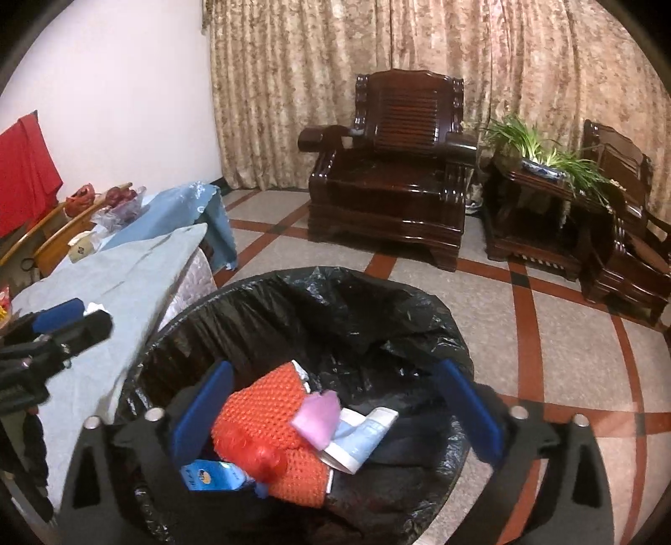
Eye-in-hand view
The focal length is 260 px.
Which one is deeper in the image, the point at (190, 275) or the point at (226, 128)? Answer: point at (226, 128)
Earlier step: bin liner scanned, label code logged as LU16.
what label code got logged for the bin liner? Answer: LU16
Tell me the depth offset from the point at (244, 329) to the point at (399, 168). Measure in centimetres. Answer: 105.0
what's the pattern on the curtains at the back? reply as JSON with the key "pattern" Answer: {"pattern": "floral"}
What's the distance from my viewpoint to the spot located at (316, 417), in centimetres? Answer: 23.2
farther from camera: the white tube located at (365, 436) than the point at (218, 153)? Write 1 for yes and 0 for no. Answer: 0
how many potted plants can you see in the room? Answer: There is one potted plant.
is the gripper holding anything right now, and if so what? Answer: nothing, jaws are open
